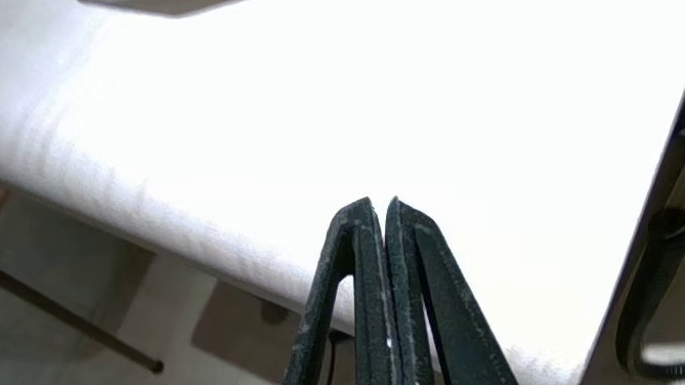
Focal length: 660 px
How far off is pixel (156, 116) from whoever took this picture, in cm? 34.9 cm
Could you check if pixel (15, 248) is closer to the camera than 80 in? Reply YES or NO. YES
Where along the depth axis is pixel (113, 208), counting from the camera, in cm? 34.3 cm
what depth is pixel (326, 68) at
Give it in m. 0.333 m
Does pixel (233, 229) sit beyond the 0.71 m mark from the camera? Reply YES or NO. NO
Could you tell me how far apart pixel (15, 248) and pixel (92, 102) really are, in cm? 107.1 cm
